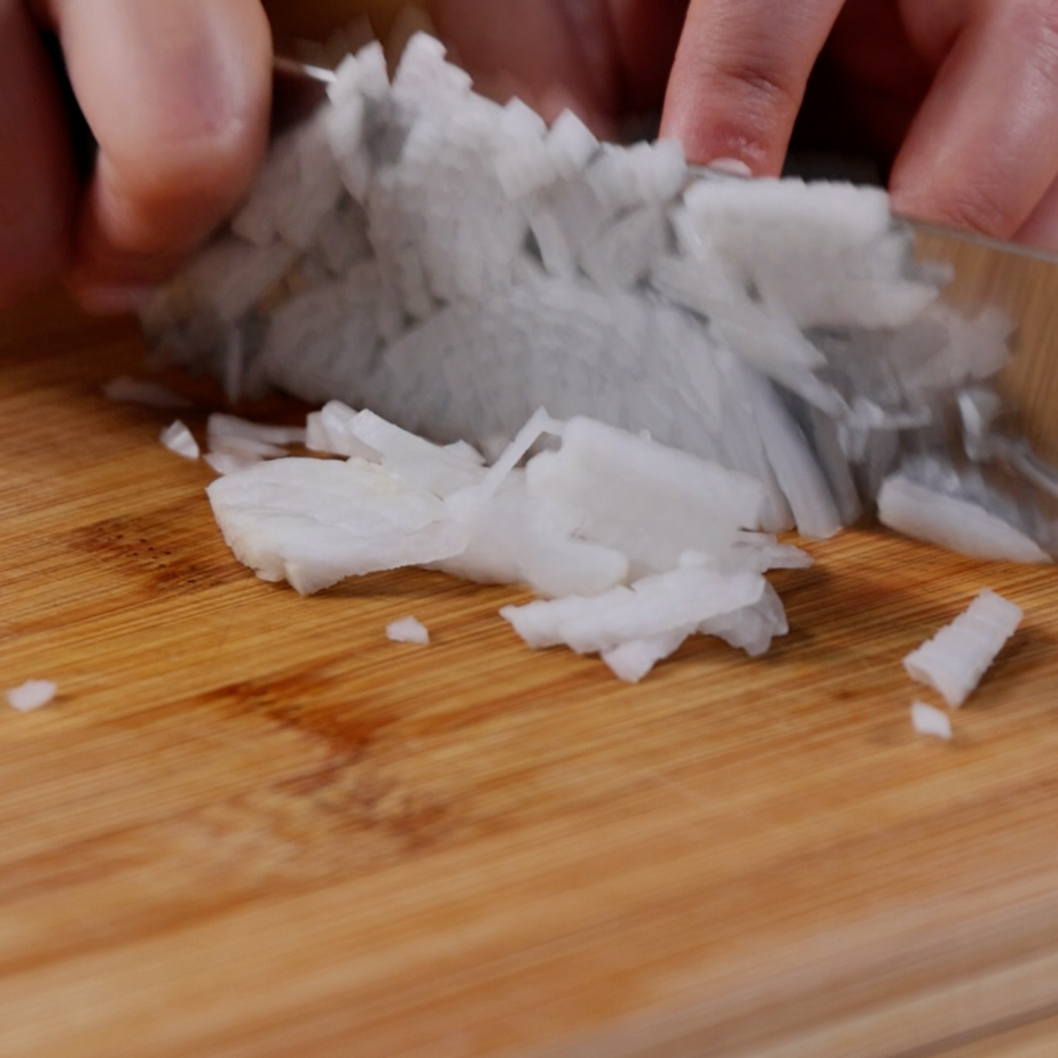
**Please tell me how long the white vegetable slice at 635,610 is. Don't use digits.**
thirty-seven millimetres

**Sanity check: how long is the pile of chopped white pieces at 524,528 really? Don't use digits.**
ninety millimetres

**What's the distance from my viewpoint to the white vegetable slice at 635,610? Don't use digits.**
three hundred thirty-five millimetres

